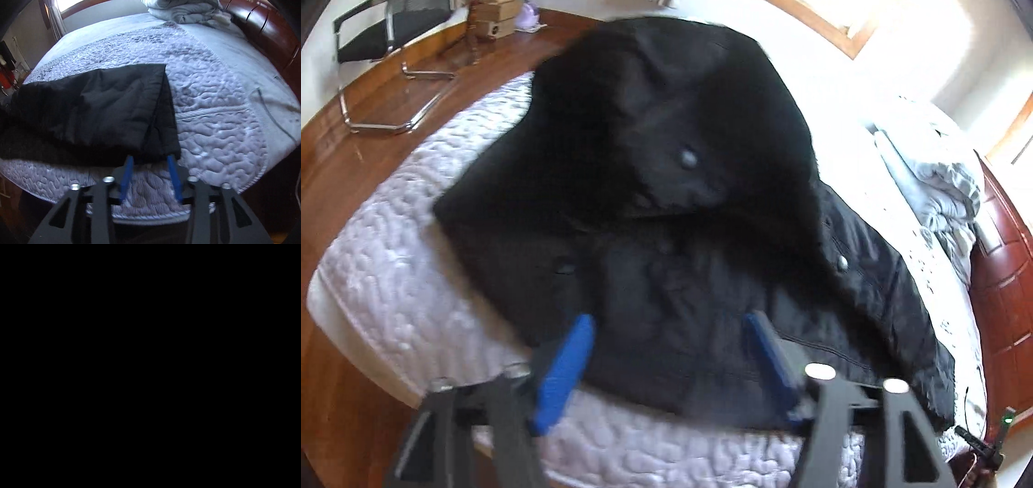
Query: From the camera, how far is the surface at 174,64?
Result: The range from the camera to the surface at 174,64 is 0.257 m.
Query: Let me check the distance from the surface at 174,64 to the surface at 79,158.
Result: The estimated distance from the surface at 79,158 to the surface at 174,64 is 0.294 m.
Query: Is the surface at 176,49 set back farther from the camera than the surface at 79,158? True or false?
Result: True.
Query: Is it the case that the surface at 174,48 lies farther from the camera than the surface at 135,110? True or false?
Result: True.
Query: From where this photo was taken, how far away is the surface at 235,73?
Result: In camera coordinates, the surface at 235,73 has a depth of 0.230 m.
